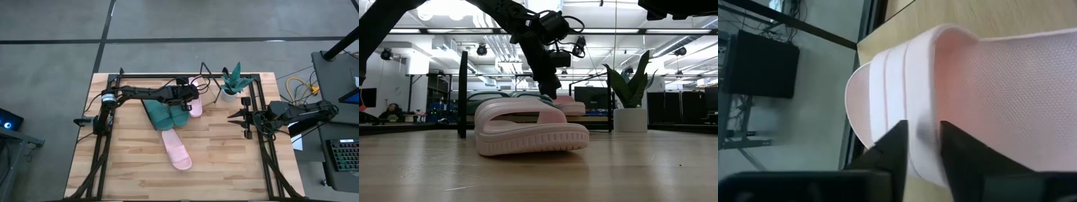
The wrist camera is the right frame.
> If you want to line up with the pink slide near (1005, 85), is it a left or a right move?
right
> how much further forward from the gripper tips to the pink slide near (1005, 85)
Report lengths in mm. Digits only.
18
